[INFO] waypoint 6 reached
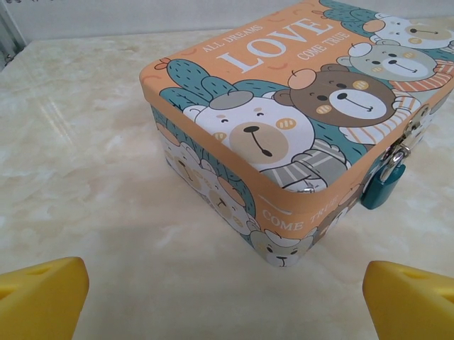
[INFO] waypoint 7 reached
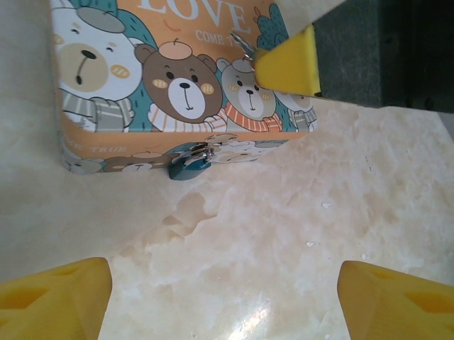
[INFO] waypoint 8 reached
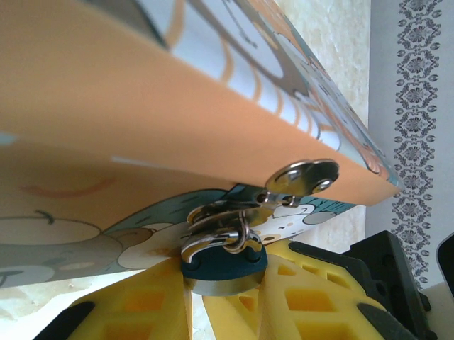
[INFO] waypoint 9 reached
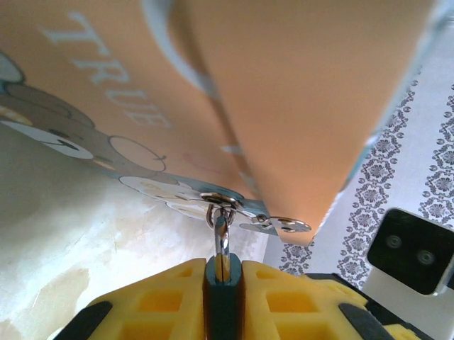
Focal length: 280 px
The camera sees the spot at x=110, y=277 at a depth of 12.8 cm.
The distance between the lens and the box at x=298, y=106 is 4.3 cm.
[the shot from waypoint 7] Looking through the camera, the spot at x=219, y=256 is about 21.8 cm away.
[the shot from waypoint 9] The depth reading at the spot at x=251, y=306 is 6.4 cm.
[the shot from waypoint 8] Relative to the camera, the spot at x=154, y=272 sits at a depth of 8.0 cm.
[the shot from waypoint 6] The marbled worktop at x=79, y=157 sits 22.4 cm from the camera.
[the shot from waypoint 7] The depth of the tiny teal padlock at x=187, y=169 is 20.1 cm.
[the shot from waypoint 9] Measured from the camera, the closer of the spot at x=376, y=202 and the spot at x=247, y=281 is the spot at x=247, y=281.
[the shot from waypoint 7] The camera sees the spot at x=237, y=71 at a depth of 18.7 cm.
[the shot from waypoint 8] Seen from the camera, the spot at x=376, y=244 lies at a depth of 14.5 cm.
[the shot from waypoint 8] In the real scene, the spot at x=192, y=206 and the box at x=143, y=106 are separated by 3.2 cm, point to point.
